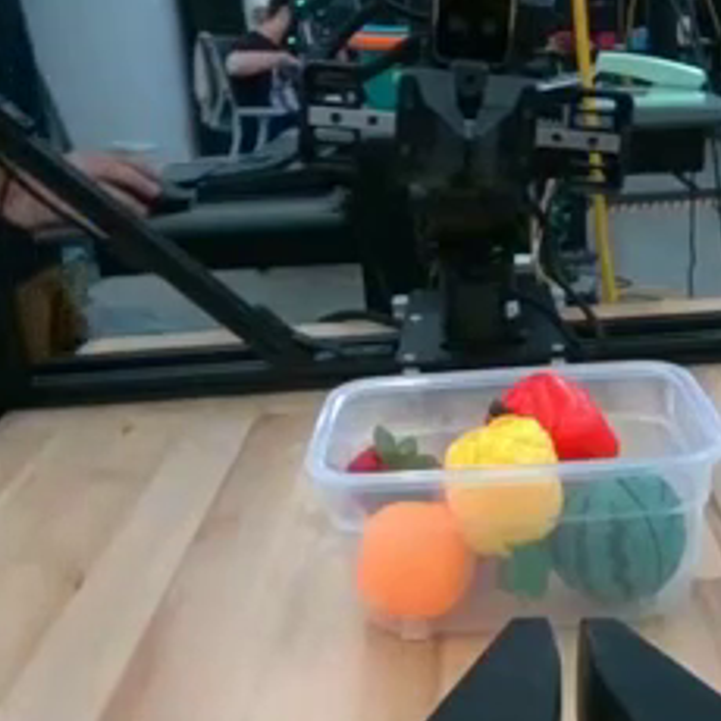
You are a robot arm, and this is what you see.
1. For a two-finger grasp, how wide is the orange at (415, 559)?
Maybe 4.8 cm.
